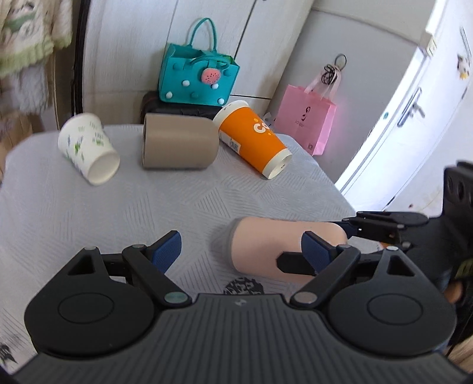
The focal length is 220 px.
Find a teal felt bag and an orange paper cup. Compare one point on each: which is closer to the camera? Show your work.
Teal felt bag: pixel (192, 76), depth ≈ 74.1 cm
Orange paper cup: pixel (242, 128), depth ≈ 35.8 cm
Compare the depths: 35.8 < 74.1
Closer to the camera: orange paper cup
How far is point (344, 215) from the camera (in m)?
0.383
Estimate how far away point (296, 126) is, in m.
1.042
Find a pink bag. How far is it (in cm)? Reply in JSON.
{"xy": [306, 113], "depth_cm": 98.7}
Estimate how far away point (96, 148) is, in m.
0.221
